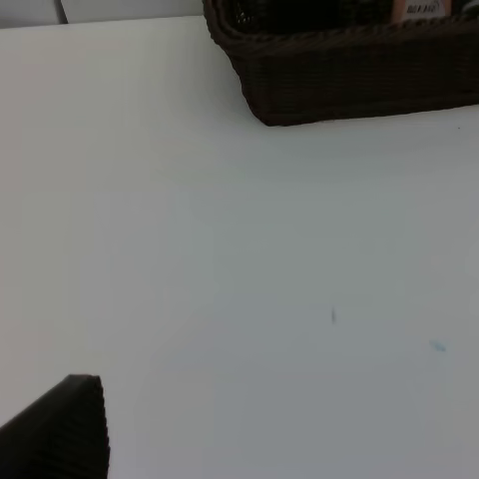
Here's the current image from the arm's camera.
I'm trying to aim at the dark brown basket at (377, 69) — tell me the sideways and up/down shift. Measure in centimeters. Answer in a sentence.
The horizontal and vertical correction to target the dark brown basket at (377, 69) is 7.5 centimetres to the right and 1.3 centimetres up.
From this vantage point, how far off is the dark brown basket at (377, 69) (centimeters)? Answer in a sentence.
In this image, the depth of the dark brown basket at (377, 69) is roughly 48.9 centimetres.
